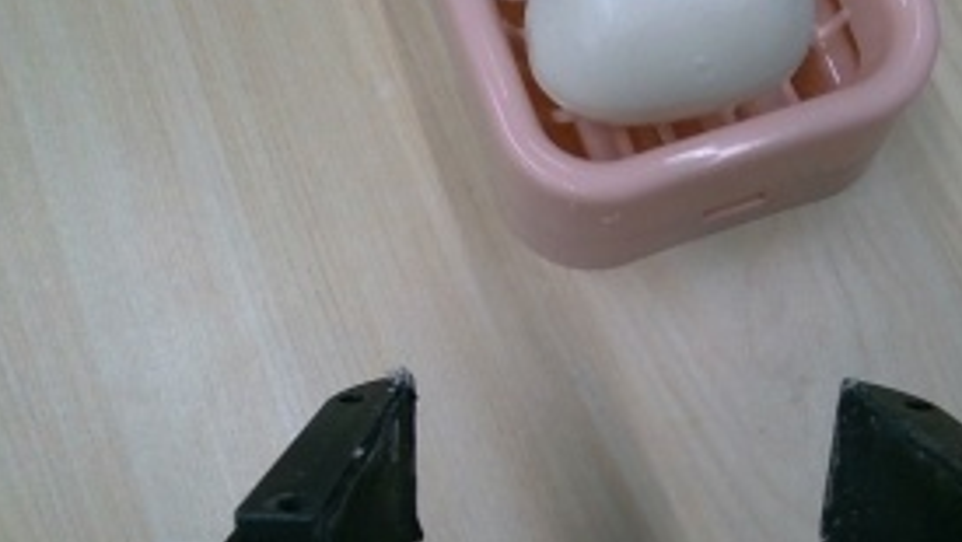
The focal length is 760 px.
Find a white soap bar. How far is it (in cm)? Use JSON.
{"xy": [669, 33], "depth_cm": 12.5}
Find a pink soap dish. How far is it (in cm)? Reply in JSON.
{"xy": [613, 190], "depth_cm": 13.4}
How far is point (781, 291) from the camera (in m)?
0.164
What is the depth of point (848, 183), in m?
0.164
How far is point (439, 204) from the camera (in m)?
0.167
